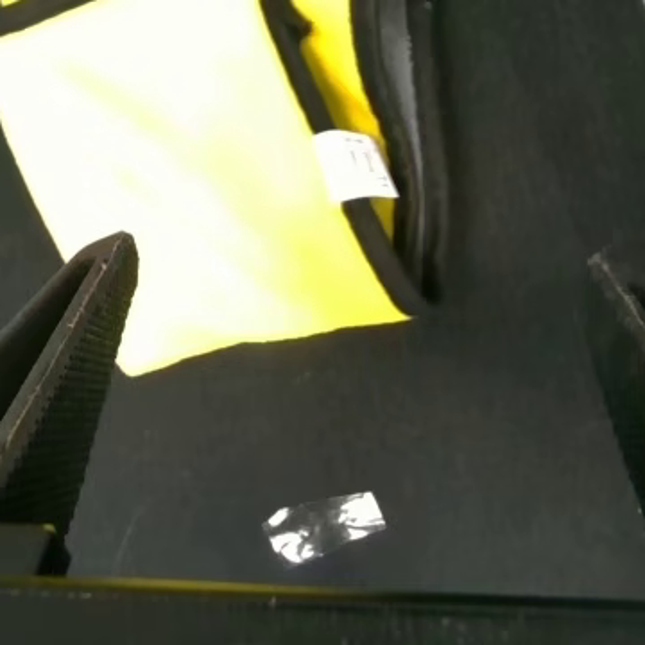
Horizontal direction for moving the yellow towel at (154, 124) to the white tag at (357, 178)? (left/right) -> Right
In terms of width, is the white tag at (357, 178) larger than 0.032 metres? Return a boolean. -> False
